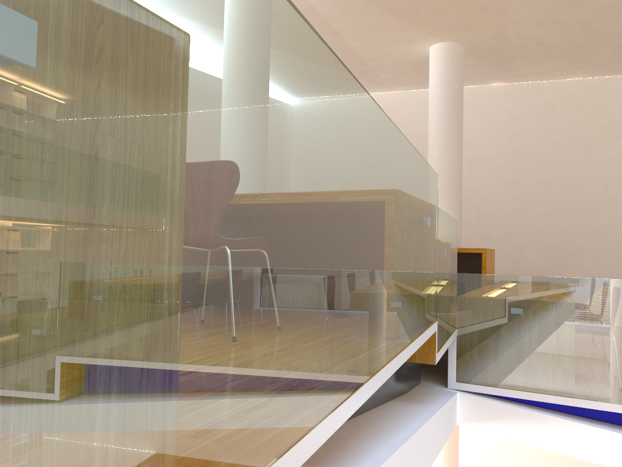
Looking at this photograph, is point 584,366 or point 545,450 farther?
point 545,450

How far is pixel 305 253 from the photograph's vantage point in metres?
0.99

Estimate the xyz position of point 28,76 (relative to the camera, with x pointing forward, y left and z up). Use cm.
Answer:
(42, 22, 12)

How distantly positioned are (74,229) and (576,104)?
838cm

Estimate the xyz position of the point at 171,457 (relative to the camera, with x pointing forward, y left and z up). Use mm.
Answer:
(602, 156, -250)

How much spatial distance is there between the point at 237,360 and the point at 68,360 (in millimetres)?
314

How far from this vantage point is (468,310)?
3.79m

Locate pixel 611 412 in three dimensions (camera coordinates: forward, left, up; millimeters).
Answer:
(3452, -1929, -1146)

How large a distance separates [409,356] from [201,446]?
1.47 meters

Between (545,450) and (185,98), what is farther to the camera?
(545,450)

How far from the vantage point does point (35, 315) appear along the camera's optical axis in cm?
43

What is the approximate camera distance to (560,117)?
770cm

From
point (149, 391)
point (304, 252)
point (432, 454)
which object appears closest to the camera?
point (149, 391)

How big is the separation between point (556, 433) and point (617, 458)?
1.14 feet

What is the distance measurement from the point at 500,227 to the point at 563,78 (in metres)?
2.28

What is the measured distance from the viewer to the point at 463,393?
376cm

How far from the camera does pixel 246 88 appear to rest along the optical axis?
764 millimetres

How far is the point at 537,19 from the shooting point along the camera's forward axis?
19.8ft

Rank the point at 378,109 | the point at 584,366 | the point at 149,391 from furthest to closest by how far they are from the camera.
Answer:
the point at 584,366
the point at 378,109
the point at 149,391

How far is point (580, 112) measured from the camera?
760 cm

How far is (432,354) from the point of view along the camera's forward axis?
2.79 metres

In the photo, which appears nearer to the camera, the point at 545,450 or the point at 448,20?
the point at 448,20

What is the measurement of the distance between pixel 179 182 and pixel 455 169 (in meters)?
6.36
